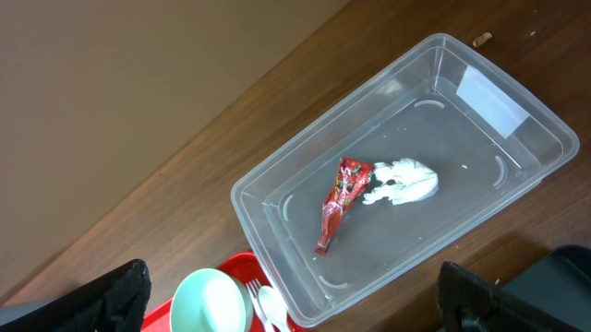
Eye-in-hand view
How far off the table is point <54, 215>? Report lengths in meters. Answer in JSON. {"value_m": 0.077}
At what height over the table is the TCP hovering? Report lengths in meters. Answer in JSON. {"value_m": 0.323}
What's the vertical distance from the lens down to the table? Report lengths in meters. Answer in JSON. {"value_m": 0.418}
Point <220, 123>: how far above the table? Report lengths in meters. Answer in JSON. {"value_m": 0.000}
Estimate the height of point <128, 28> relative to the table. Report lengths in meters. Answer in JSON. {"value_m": 0.215}
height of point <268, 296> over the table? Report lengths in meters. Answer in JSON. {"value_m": 0.018}
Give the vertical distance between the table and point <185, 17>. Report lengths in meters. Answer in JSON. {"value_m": 0.178}
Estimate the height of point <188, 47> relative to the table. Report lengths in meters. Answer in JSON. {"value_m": 0.144}
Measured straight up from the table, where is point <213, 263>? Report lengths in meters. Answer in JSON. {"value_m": 0.000}
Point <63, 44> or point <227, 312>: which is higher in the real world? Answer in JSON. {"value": "point <63, 44>"}
